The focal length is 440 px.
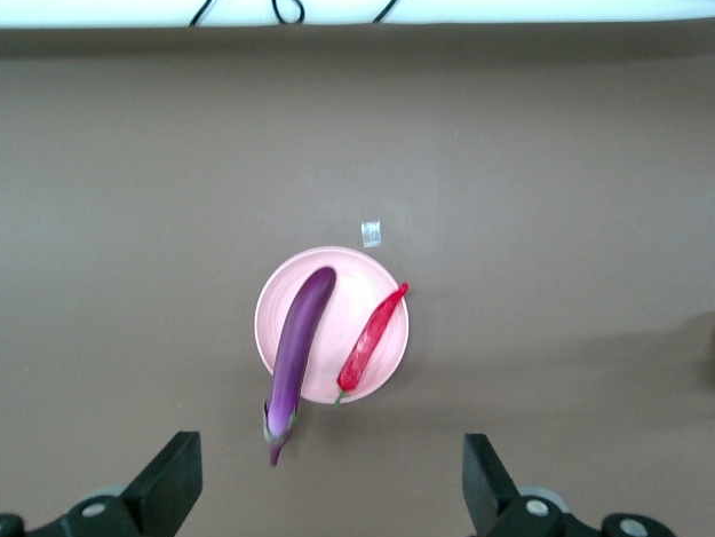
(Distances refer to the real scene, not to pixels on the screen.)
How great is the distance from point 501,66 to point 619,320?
360 mm

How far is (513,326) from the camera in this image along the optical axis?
56.9 cm

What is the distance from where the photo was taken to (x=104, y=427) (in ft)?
1.972

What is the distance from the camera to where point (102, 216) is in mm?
603

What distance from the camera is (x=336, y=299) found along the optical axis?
57.5 centimetres

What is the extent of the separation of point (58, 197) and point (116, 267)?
12.5 cm

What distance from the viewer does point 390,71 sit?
22.89 inches

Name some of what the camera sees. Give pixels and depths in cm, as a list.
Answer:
- pink plate (387, 349): 56.1 cm

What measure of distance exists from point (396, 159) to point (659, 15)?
37.7 centimetres

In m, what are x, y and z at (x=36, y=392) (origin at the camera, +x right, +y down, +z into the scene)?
(-0.444, 0.171, 0.608)

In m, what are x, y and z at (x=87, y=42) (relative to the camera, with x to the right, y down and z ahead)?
(-0.367, -0.307, 0.606)

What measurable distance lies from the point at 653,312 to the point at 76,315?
30.14 inches

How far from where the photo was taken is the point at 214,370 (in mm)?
592

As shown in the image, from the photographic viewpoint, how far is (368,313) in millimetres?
572

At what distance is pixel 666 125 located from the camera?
0.559 metres
